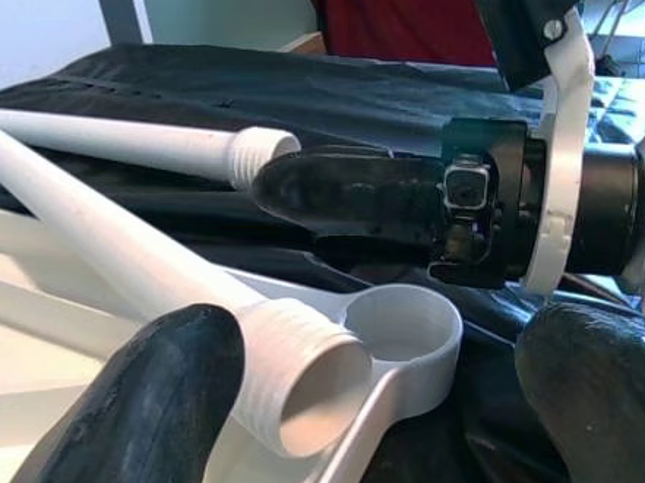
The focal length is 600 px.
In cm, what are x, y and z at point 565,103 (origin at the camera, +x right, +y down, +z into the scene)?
(8.0, -4.5, 19.6)

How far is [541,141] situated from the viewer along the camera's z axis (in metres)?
0.21

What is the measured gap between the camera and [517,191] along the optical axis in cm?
20.2

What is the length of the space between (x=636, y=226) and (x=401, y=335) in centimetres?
12.7

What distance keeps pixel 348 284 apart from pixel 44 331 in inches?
6.49

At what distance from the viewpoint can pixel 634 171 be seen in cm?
20.0

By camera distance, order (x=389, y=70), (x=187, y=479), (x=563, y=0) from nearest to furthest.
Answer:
(x=187, y=479)
(x=563, y=0)
(x=389, y=70)

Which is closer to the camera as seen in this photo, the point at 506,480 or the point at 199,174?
the point at 506,480

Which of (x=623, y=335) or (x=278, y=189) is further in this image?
(x=278, y=189)

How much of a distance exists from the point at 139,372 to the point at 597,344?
60mm

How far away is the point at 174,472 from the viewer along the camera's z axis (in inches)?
2.68

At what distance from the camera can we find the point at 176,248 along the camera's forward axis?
25.0cm

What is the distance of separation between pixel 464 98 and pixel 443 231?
0.44 m

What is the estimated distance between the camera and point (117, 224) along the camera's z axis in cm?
29.0

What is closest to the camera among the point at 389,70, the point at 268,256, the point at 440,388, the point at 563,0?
the point at 563,0

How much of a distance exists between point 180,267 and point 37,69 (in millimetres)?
646

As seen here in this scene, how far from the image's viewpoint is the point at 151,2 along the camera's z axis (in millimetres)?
949

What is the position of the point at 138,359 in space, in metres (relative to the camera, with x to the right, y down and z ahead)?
(-0.023, 0.015, 0.075)

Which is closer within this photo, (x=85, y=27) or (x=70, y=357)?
(x=70, y=357)

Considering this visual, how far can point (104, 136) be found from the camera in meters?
0.47

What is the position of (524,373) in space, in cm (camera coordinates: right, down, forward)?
(3.3, 2.2, 9.6)

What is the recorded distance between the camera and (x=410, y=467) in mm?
246

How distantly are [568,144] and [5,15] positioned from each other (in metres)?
0.74
